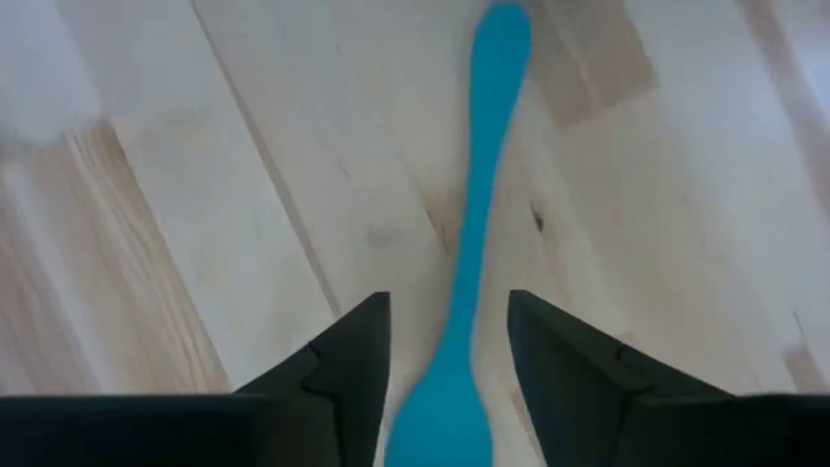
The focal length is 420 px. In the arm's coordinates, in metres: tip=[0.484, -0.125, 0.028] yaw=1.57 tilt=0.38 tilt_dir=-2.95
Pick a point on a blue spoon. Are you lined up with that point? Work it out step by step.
Blue spoon: at (474, 247)
Where the gripper would land: (455, 295)
Gap right in the image: about 0.006 m
Gap up in the image: about 0.017 m
Image right, in the arm's axes = (cos(yaw), sin(yaw)) = (cos(1.57), sin(1.57)) = (0.001, 1.000)
Image up, in the arm's axes = (-sin(yaw), cos(yaw)) = (-1.000, 0.001)
Move = gap right * image right + gap up * image up = 0.006 * (0.001, 1.000) + 0.017 * (-1.000, 0.001) = (-0.017, 0.006) m
Goal = tip + move = (0.484, -0.125) + (-0.017, 0.006) = (0.467, -0.119) m
Length of the move = sqrt((-0.017)^2 + 0.006^2) = 0.018 m
Lined up (within 0.02 m)? 0.018 < 0.02, so yes
